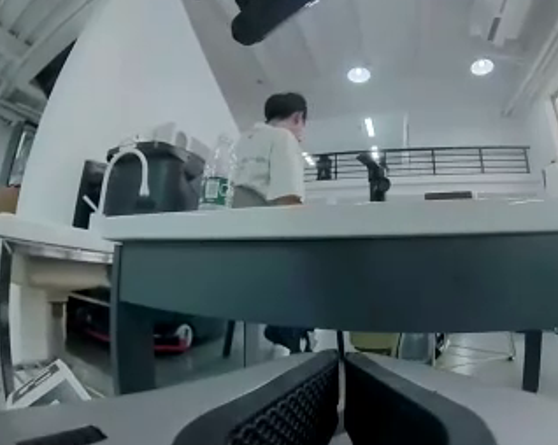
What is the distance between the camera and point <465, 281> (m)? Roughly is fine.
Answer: The camera is separated from point <465, 281> by 0.17 m.
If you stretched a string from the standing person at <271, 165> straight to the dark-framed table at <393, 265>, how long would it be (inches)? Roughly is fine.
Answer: In the real scene, the standing person at <271, 165> and the dark-framed table at <393, 265> are separated by 33 in, point to point.
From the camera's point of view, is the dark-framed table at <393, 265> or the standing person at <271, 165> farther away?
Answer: Of the standing person at <271, 165> and the dark-framed table at <393, 265>, the more distant from the viewpoint is the standing person.
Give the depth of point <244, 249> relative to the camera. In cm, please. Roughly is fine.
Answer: The estimated depth of point <244, 249> from the camera is 25 cm.
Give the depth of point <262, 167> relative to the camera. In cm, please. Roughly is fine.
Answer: Relative to the camera, point <262, 167> sits at a depth of 101 cm.
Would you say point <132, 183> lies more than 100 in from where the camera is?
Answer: No
